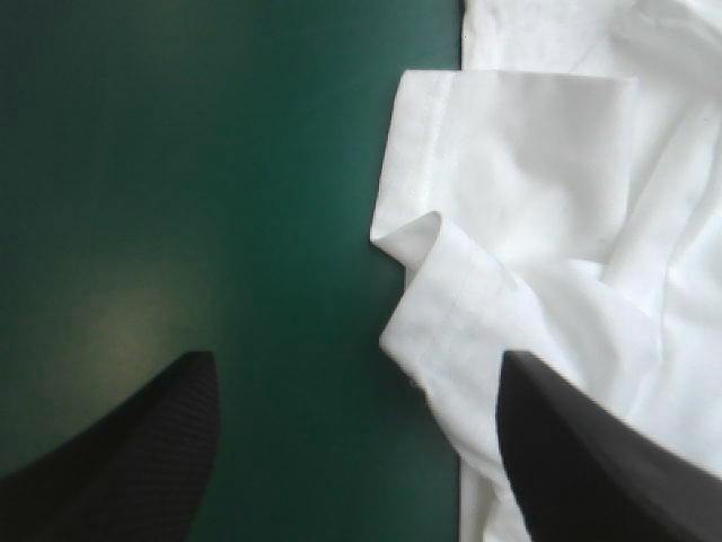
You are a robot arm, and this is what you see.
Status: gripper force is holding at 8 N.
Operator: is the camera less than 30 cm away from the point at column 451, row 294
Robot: yes
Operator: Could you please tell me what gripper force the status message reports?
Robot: The reported gripper force is 8 N.
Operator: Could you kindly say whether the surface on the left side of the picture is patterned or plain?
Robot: It looks plain, apart from a soft patch of reflected light.
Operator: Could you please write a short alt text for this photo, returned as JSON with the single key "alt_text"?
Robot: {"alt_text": "Crumpled white fabric on a dark green surface, with two dark gripper fingers blurred in the foreground"}
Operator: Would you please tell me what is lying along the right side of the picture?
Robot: It is a piece of white fabric, folded and rumpled.
